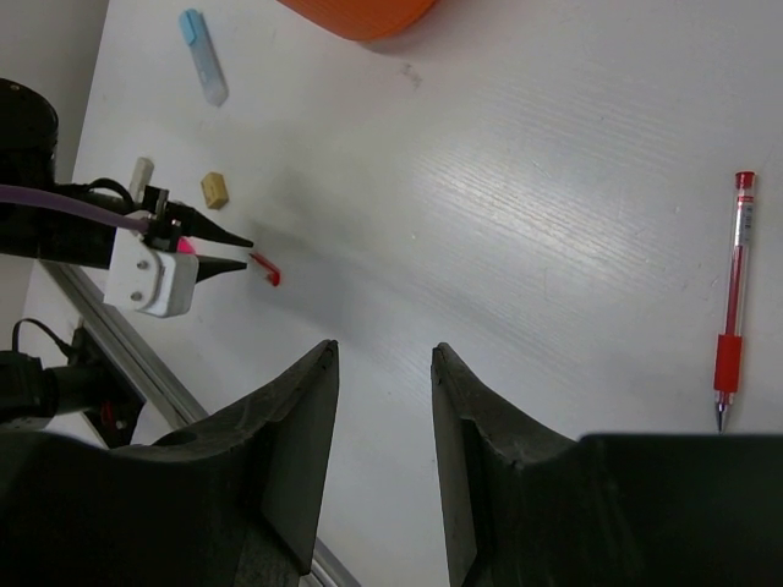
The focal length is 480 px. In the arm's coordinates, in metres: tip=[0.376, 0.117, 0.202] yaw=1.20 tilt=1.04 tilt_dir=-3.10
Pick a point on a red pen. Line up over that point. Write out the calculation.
Red pen: at (729, 341)
Where the gripper would land: (561, 332)
Gap right in the picture ~ 0.088 m
Gap up in the picture ~ -0.002 m
Picture right, in the arm's axes = (cos(yaw), sin(yaw)) = (cos(1.20), sin(1.20)) = (0.362, 0.932)
Picture up, in the arm's axes = (-sin(yaw), cos(yaw)) = (-0.932, 0.362)
Move = gap right * picture right + gap up * picture up = 0.088 * (0.362, 0.932) + (-0.002) * (-0.932, 0.362) = (0.034, 0.081) m
New position = tip + move = (0.376, 0.117) + (0.034, 0.081) = (0.410, 0.198) m
Length of the move = sqrt(0.034**2 + 0.081**2) = 0.088 m
Lined up already (within 0.02 m)? 0.088 >= 0.02, so no
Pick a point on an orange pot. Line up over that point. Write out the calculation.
Orange pot: at (351, 18)
Where the gripper would land: (561, 332)
Gap right in the picture ~ -0.122 m
Gap up in the picture ~ 0.213 m
Picture right, in the arm's axes = (cos(yaw), sin(yaw)) = (cos(1.20), sin(1.20)) = (0.362, 0.932)
Picture up, in the arm's axes = (-sin(yaw), cos(yaw)) = (-0.932, 0.362)
Move = gap right * picture right + gap up * picture up = -0.122 * (0.362, 0.932) + 0.213 * (-0.932, 0.362) = (-0.243, -0.037) m
New position = tip + move = (0.376, 0.117) + (-0.243, -0.037) = (0.133, 0.080) m
Length of the move = sqrt((-0.243)**2 + (-0.037)**2) = 0.246 m
Lined up already (within 0.02 m)? 0.246 >= 0.02, so no
